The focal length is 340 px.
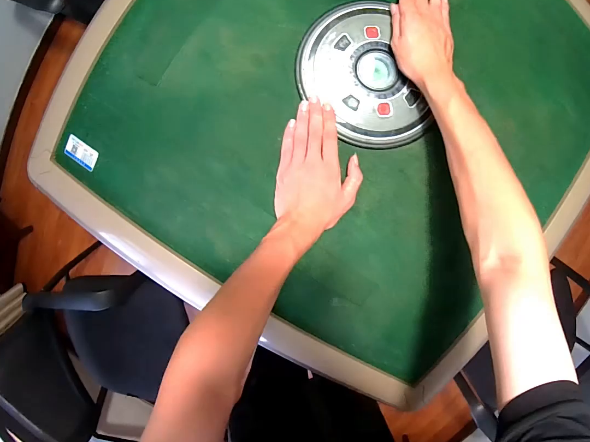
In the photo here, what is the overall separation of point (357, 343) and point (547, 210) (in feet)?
1.372

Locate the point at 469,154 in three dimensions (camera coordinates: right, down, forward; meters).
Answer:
(0.187, -0.076, 0.325)

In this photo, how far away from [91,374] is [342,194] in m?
1.117

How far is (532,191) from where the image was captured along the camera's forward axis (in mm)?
466

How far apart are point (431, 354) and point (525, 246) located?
1.199 ft

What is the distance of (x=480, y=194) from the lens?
30.9 centimetres

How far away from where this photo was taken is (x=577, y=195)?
45.3 centimetres

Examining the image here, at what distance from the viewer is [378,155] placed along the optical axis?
46.9cm

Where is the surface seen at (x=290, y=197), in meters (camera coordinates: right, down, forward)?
(-0.006, -0.032, 0.457)

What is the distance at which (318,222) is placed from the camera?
0.456 metres

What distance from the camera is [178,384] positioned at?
0.254 meters

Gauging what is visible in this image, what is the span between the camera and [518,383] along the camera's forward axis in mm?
192

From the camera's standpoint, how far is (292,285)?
20.49 inches

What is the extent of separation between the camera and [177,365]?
0.895 ft

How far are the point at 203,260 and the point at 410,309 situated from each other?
34.4cm

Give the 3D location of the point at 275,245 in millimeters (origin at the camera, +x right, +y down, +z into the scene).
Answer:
(-24, 30, 408)
